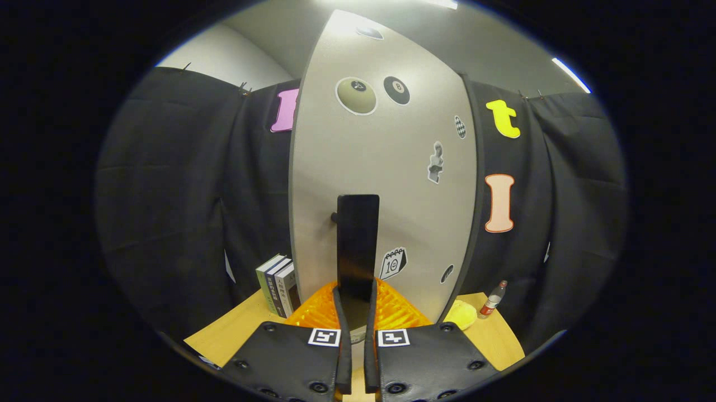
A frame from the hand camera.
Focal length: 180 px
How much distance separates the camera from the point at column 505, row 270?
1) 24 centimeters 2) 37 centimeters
1
